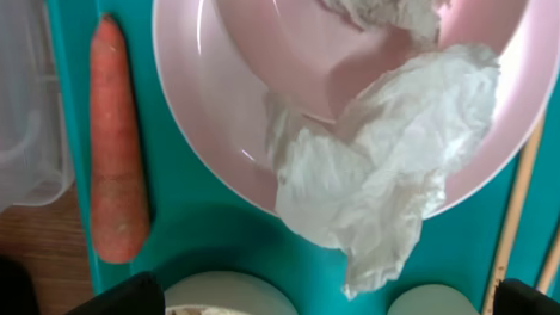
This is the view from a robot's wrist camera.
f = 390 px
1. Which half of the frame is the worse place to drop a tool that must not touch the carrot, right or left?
Left.
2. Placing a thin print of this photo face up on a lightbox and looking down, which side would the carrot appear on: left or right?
Left.
